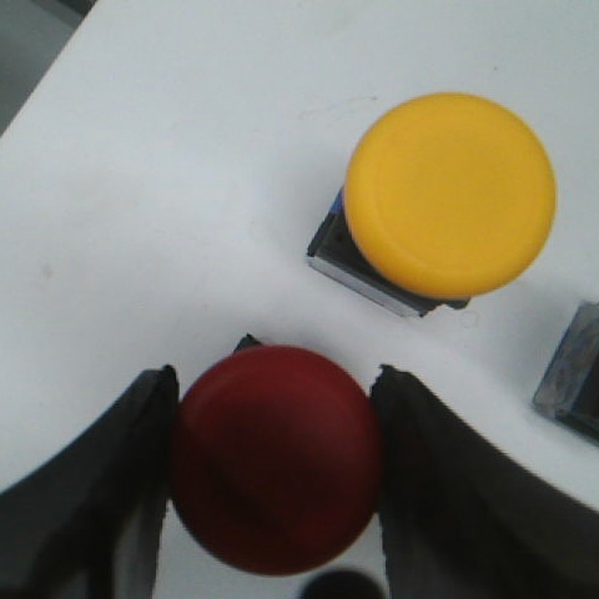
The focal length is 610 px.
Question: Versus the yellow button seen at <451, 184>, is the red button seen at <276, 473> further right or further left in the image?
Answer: Left

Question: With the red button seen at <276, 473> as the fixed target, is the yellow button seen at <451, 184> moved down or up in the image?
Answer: Down

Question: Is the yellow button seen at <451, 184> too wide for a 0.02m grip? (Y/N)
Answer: Y

